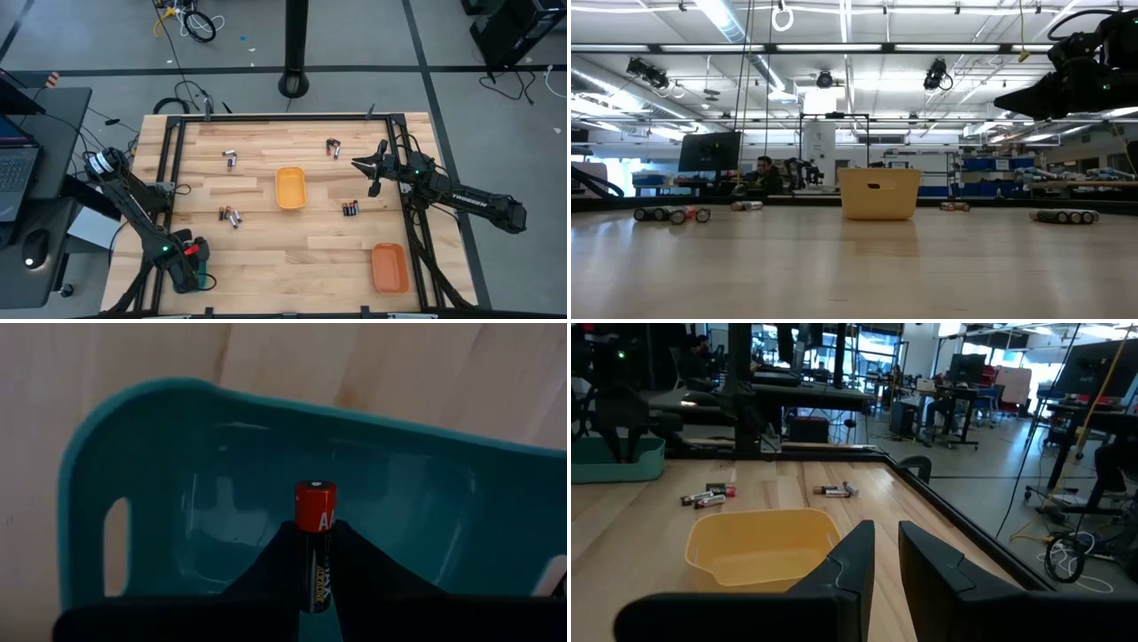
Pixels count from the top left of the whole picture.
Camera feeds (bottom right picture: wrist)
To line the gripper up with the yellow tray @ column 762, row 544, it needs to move one hundred thirty-three millimetres left.
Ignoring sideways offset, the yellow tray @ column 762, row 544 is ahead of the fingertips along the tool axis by two hundred twenty-six millimetres.
